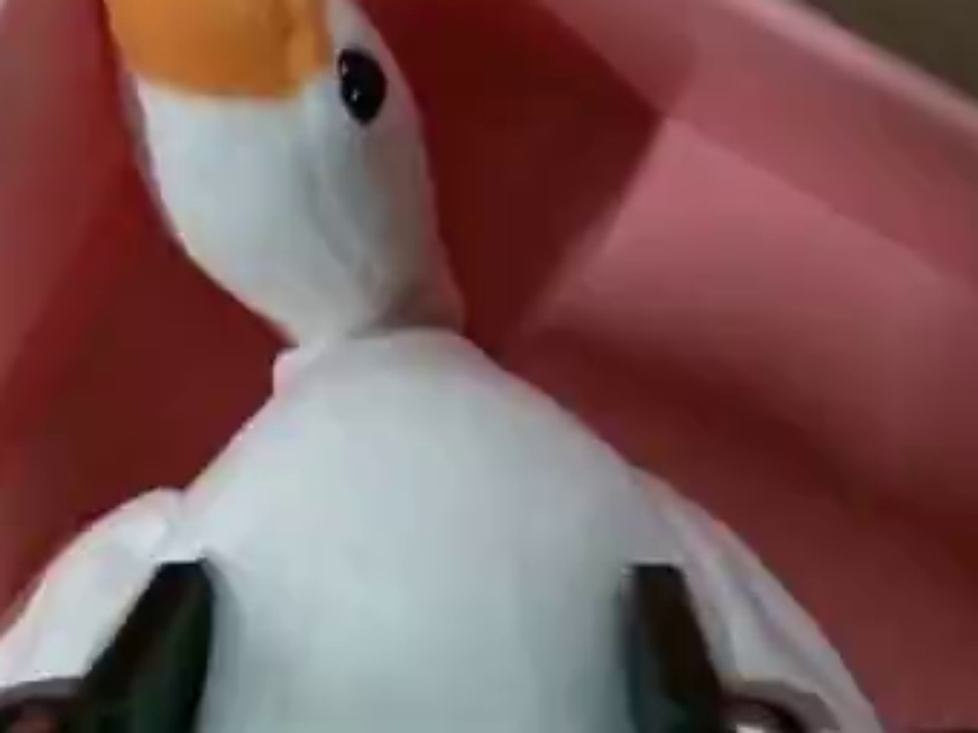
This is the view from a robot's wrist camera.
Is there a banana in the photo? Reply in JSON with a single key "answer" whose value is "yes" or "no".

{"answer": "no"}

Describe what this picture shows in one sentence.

A white toy bird with an orange beak and a black eye lies against a red or pink surface that looks like the inside of a container, with dark gripper fingers at the bottom of the view.

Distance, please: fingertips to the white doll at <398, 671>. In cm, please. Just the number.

2.5

